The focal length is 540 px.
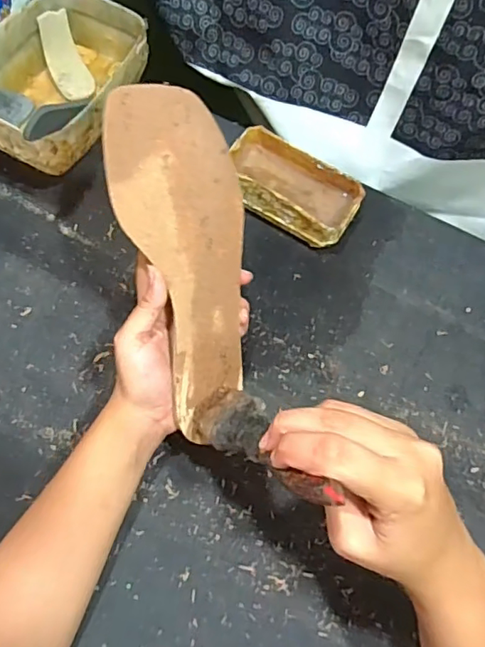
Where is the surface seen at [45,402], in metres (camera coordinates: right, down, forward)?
(-0.160, 0.062, 0.430)

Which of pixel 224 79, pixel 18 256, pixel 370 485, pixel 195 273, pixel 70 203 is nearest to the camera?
pixel 370 485

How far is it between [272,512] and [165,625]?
10.5 centimetres

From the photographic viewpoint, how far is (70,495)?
0.348 metres

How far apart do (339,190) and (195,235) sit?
20.9 centimetres

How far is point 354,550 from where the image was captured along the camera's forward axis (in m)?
0.265

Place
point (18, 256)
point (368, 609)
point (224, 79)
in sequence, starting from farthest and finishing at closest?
point (224, 79)
point (18, 256)
point (368, 609)

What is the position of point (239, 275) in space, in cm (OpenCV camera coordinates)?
(-0.3, -3.4, 37.1)

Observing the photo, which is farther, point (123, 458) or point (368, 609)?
point (368, 609)

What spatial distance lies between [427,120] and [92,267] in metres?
0.387

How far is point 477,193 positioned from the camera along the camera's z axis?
665 mm

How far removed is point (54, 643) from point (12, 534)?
69 millimetres

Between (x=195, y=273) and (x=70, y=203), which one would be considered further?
(x=70, y=203)

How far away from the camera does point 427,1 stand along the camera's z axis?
0.480m

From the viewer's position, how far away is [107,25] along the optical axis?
520 millimetres

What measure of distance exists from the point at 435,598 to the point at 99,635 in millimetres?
225

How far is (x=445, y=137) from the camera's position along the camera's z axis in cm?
58.2

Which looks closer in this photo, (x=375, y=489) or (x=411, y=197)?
(x=375, y=489)

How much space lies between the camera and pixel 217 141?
35.3 centimetres

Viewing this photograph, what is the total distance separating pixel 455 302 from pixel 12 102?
461 millimetres

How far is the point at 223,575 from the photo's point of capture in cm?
39.7

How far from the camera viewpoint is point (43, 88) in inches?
21.07

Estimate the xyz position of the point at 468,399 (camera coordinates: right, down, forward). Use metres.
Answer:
(0.198, 0.065, 0.494)
